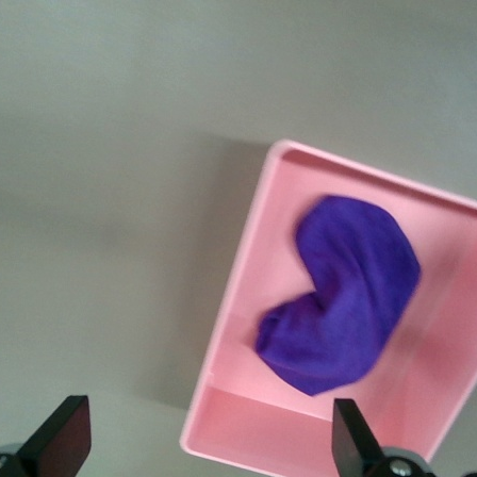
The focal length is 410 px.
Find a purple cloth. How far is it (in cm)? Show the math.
Pixel: (322, 340)
Endpoints: (293, 384), (380, 209)
Span in the image = √((380 - 293)² + (384 - 209)²) = 195 px
True span ≈ 22.0 cm
Distance = focal length × true span / span in the image = 410 × 22.0 / 195 = 46.3 cm
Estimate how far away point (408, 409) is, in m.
0.46
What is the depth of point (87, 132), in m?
0.42
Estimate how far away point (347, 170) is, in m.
0.41
